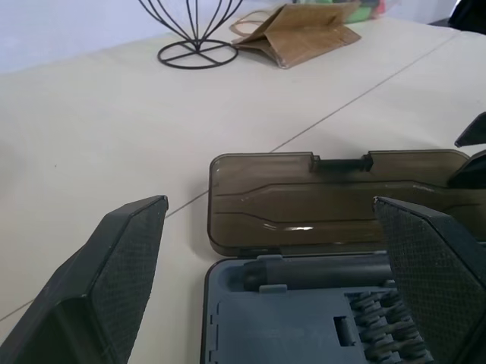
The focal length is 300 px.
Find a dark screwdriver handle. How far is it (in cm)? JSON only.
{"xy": [357, 271], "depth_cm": 17.3}
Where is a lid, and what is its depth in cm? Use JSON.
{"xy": [88, 302], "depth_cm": 5.5}
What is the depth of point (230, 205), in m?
0.22
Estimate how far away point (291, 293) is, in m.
0.17
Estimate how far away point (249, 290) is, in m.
0.17
